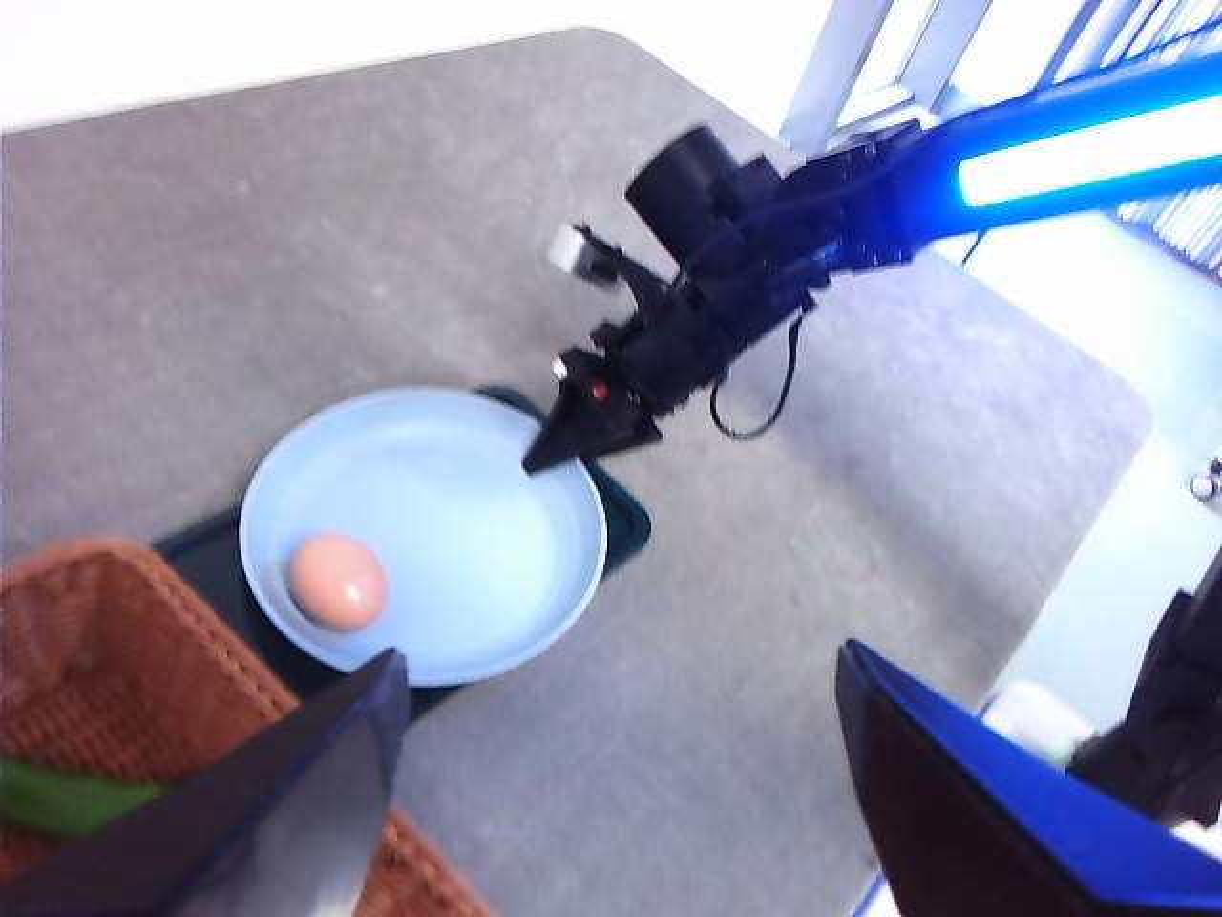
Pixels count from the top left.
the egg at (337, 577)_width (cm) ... 4.9
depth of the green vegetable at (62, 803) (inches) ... 13.9
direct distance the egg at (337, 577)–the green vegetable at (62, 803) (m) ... 0.148
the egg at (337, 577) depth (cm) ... 45.2
